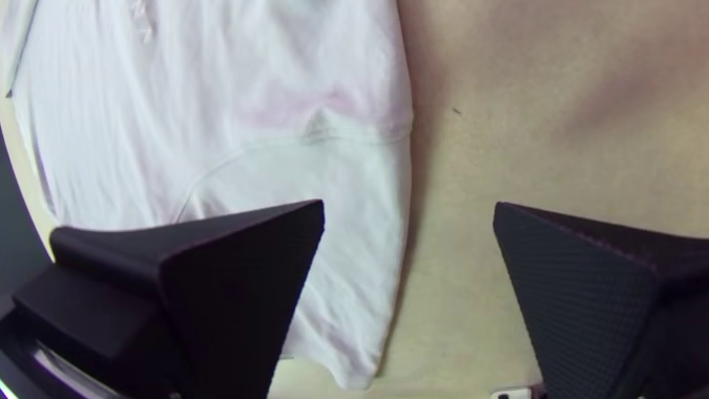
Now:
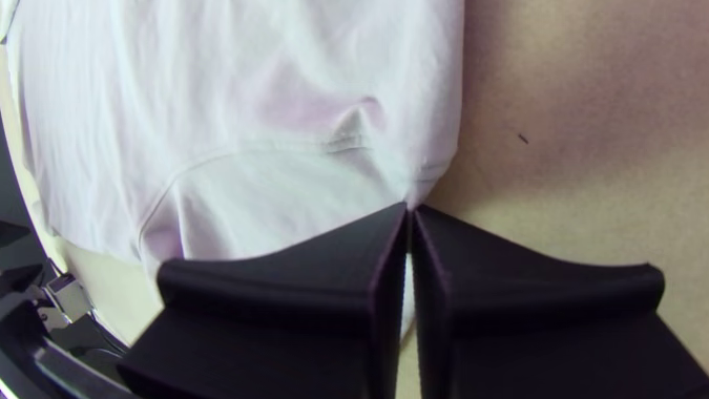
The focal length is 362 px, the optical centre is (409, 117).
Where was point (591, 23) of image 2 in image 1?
[495, 14]
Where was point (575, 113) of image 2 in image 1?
[494, 86]
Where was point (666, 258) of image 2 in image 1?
[606, 199]
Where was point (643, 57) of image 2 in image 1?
[544, 32]
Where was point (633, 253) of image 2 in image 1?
[574, 196]
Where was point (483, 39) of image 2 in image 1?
[414, 40]
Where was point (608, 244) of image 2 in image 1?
[548, 190]
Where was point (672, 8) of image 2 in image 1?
out of view
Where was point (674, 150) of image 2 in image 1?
[589, 104]
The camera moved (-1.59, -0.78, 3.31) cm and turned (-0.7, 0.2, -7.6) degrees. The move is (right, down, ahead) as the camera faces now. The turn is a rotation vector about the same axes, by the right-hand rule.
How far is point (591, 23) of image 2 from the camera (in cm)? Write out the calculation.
In image 1: (495, 14)
Lens distortion: too large to triangulate
Depth by eye ≈ 8.9 cm
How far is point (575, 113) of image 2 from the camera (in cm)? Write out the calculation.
In image 1: (494, 86)
Lens distortion: too large to triangulate
Depth by eye ≈ 9.7 cm
